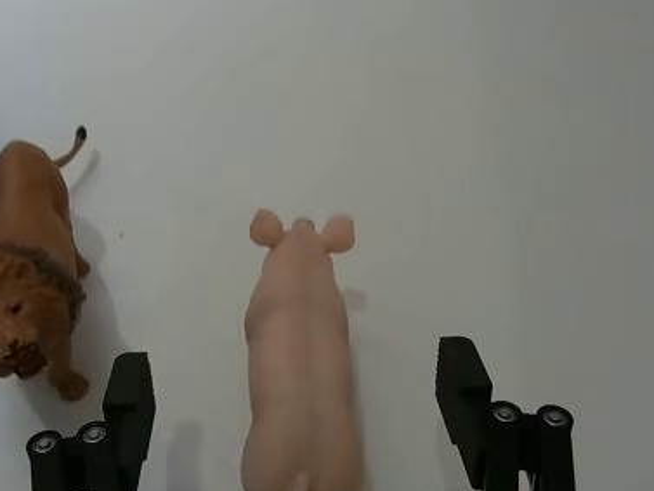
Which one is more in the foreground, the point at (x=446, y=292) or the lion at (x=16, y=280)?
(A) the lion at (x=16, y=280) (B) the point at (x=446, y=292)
(A)

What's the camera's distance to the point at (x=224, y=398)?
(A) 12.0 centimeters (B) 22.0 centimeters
(B)

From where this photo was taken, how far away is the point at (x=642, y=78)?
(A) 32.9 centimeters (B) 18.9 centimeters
(A)

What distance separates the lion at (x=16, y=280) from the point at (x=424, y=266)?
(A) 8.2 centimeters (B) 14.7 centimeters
(B)

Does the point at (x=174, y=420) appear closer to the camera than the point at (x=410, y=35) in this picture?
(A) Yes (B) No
(A)

